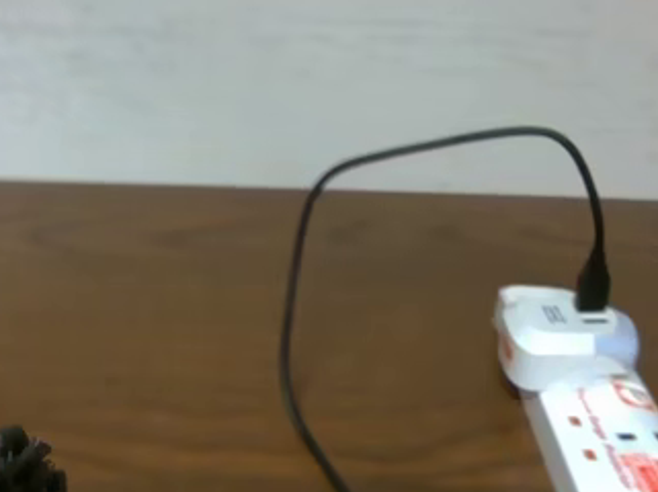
the charger at (593, 285) depth ... 35 centimetres
the socket at (613, 470) approach depth from the jaw tips ... 16 centimetres
sideways alignment to the charger at (593, 285) ... right: 12 centimetres
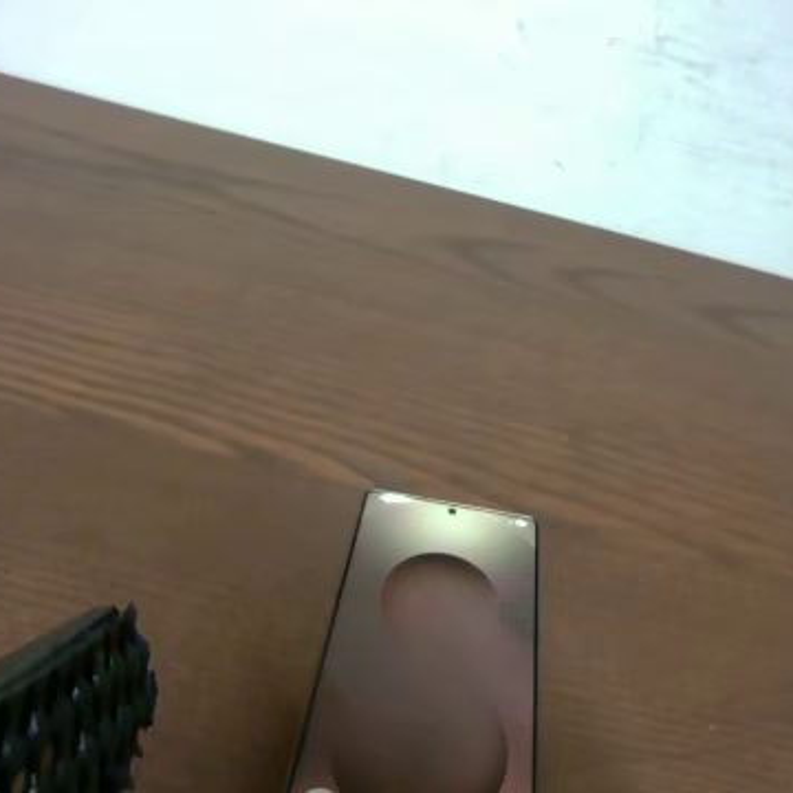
the phone at (435, 664) depth ... 26 centimetres
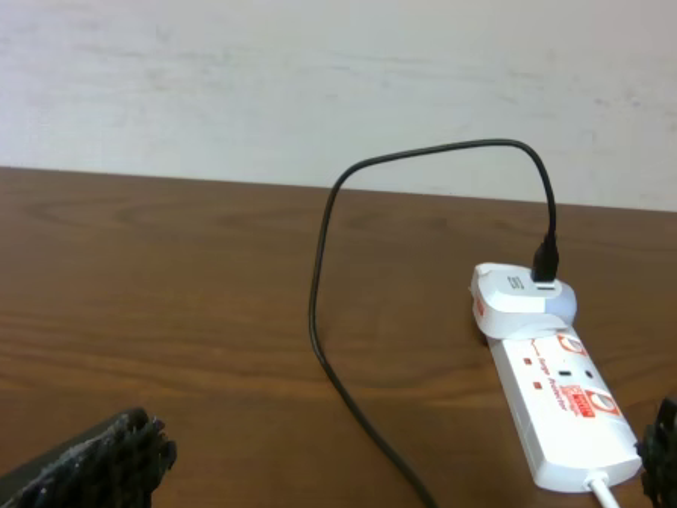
the white adapter at (511, 293) depth ... 35 centimetres
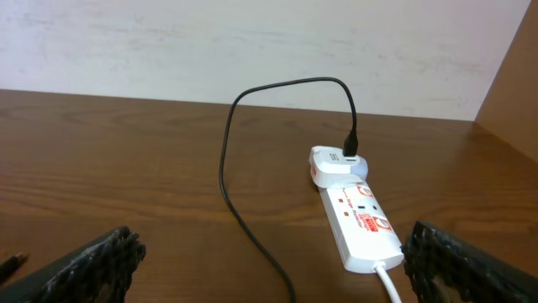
the power strip at (361, 222) depth ... 30 centimetres
